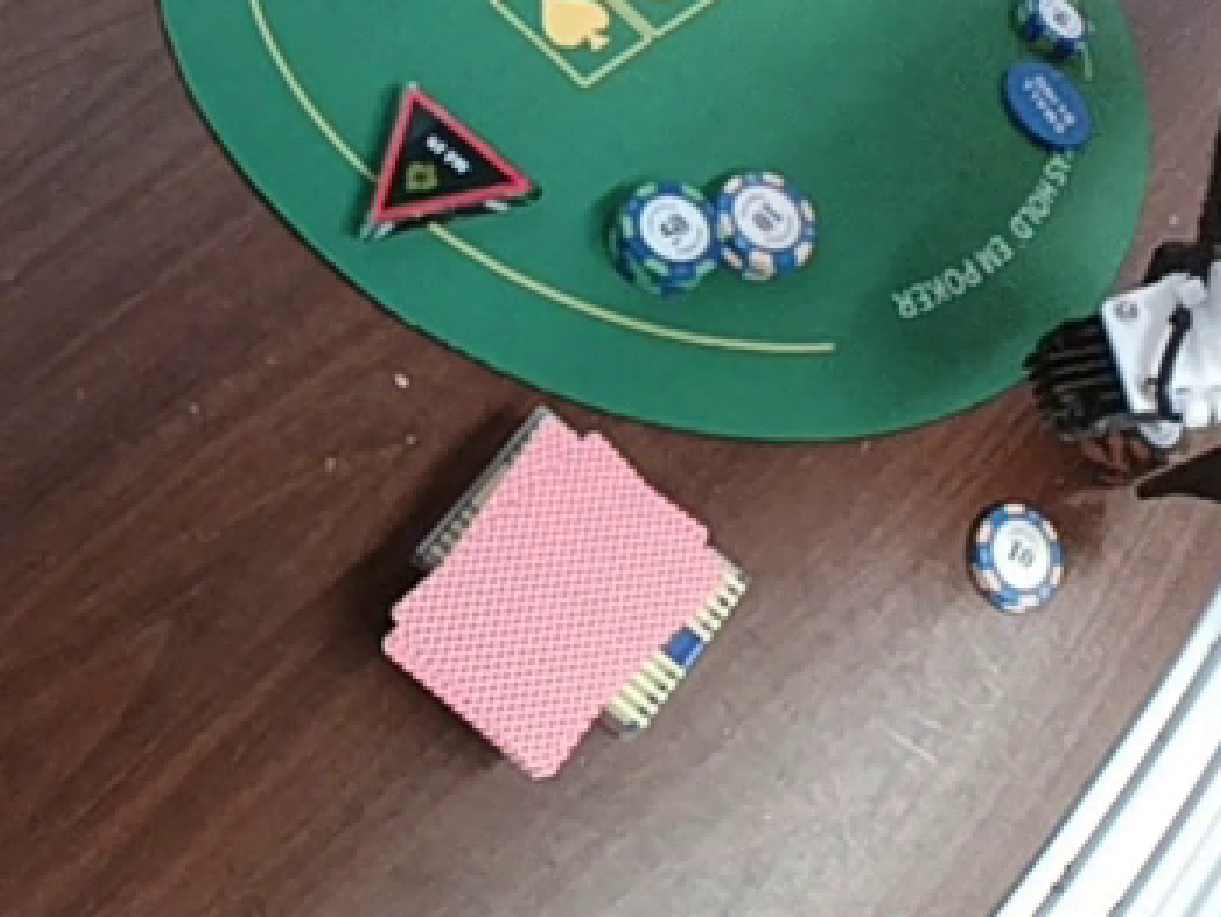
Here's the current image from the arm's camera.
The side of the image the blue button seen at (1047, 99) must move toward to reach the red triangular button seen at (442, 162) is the left.
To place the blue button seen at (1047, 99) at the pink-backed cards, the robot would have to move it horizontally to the left in the image.
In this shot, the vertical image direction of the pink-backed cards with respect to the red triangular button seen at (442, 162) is down.
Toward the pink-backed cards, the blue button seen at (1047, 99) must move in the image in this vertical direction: down.
